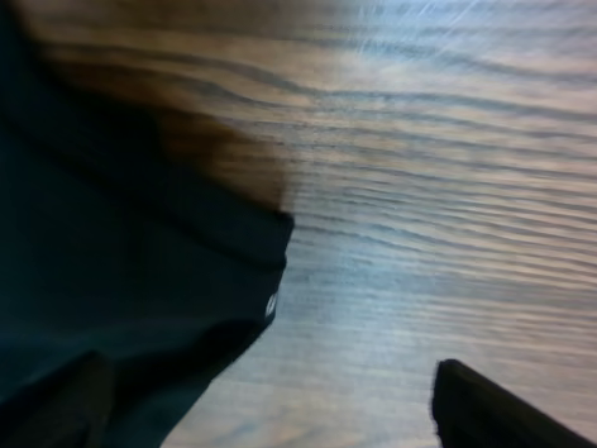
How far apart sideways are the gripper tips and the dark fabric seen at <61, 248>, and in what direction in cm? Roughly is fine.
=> left 8
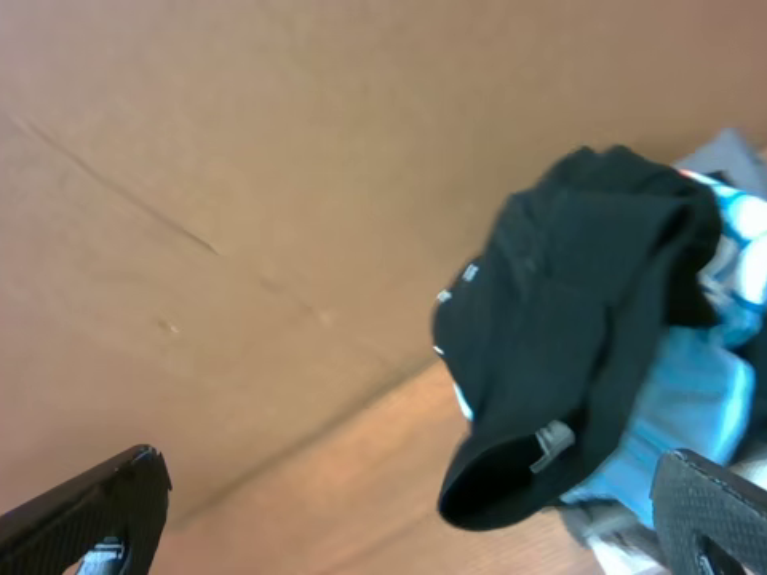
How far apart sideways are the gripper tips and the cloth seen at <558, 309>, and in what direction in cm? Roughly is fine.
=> right 8
